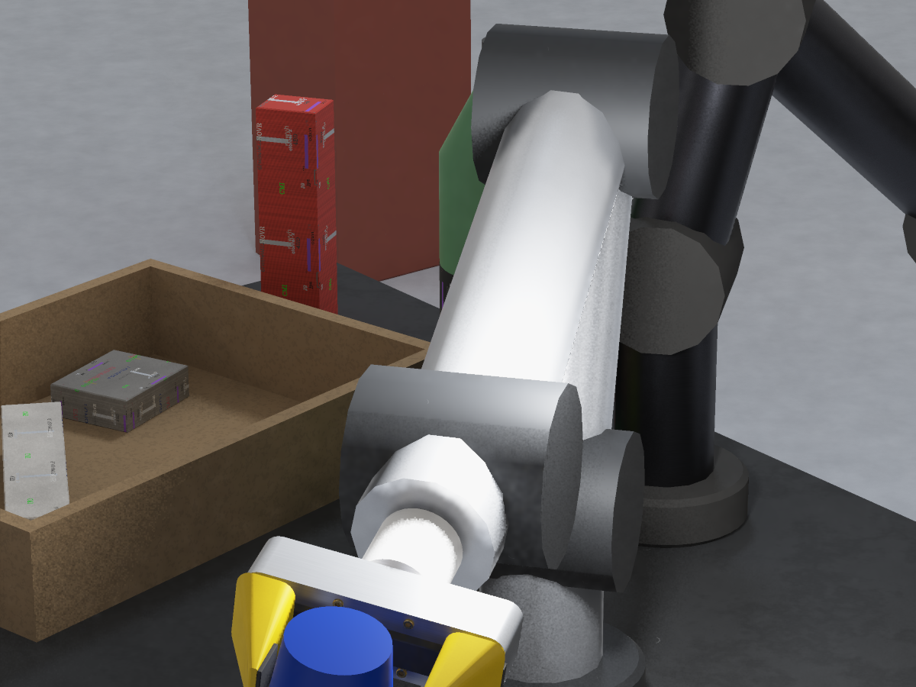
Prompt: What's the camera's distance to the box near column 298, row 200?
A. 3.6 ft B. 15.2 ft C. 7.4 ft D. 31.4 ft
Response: C

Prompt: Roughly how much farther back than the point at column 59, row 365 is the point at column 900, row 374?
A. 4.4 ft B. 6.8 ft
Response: B

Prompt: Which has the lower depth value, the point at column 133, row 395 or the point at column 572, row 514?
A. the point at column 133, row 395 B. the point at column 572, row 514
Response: B

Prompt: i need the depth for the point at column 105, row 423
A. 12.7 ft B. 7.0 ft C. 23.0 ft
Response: B

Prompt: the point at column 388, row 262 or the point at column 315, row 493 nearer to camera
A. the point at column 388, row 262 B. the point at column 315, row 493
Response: B

